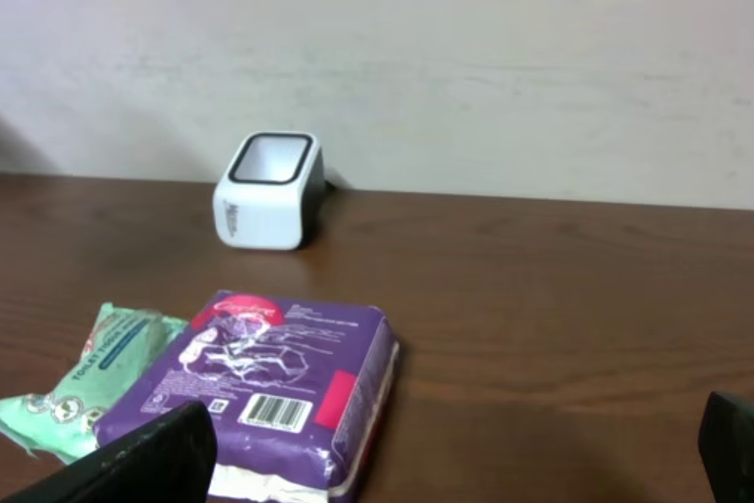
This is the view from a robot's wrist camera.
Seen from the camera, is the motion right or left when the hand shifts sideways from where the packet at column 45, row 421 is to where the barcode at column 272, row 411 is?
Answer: right
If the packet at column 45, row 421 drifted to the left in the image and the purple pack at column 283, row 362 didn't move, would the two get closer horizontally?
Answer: no
